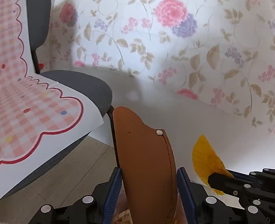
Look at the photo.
The spot at (x=122, y=24) is how far from the camera in cm? Roughly is fine. Reply in plain English.
From the viewpoint of this photo, the spot at (x=122, y=24) is 48 cm away.
The brown leather sheath at (x=148, y=177) is how far from the camera in cm? Roughly is fine. Reply in plain English.
From the viewpoint of this photo, the brown leather sheath at (x=148, y=177) is 11 cm away.
The spot at (x=35, y=151) is how far from the camera in cm? Roughly is fine. Reply in plain English.
From the viewpoint of this photo, the spot at (x=35, y=151) is 15 cm away.
The spot at (x=104, y=30) is how far from the camera in cm? Roughly is fine. Reply in plain English.
From the viewpoint of this photo, the spot at (x=104, y=30) is 52 cm away.
The spot at (x=178, y=138) is how far from the camera in cm? Roughly is fine. Reply in plain English.
From the viewpoint of this photo, the spot at (x=178, y=138) is 59 cm away.
